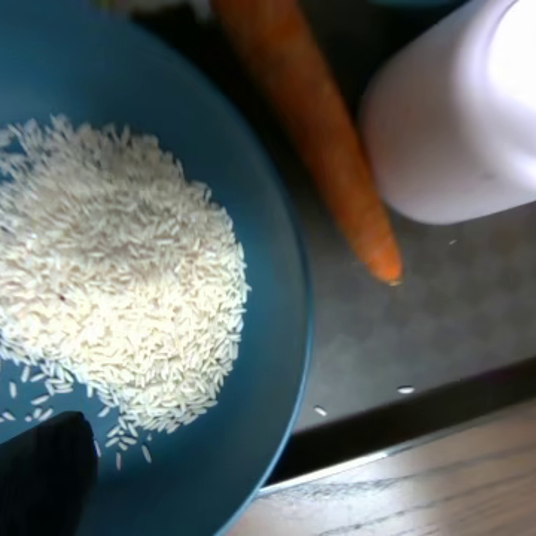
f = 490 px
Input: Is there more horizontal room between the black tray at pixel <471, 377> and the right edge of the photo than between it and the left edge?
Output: no
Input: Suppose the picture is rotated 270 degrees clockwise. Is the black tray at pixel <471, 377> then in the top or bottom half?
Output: top
